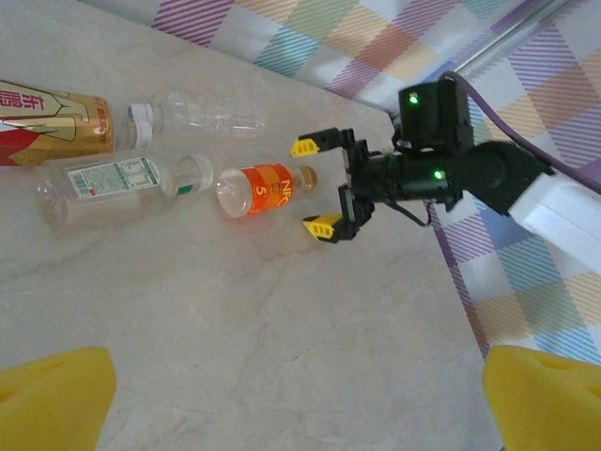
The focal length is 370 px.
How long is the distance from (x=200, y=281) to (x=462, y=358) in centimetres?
50.8

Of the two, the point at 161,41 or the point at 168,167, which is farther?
the point at 161,41

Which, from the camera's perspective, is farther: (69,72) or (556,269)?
(556,269)

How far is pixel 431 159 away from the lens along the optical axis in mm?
394

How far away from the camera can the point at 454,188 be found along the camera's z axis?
0.385 meters

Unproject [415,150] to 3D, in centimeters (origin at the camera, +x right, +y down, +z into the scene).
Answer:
(13.5, -8.5, 41.1)

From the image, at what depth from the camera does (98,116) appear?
328 mm

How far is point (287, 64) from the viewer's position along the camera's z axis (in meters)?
0.655

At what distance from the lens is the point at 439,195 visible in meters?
0.400

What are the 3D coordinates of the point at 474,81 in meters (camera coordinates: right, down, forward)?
(0.389, -0.315, 0.792)

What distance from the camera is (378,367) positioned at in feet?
1.690

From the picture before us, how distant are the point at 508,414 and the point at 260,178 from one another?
37.1 cm

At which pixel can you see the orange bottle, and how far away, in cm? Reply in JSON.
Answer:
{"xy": [269, 189], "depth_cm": 43.7}

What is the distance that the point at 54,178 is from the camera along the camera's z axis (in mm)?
295

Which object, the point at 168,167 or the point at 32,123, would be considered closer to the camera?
the point at 32,123

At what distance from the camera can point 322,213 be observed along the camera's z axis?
57.3 cm

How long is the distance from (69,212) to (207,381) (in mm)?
200

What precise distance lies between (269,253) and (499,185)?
0.888ft
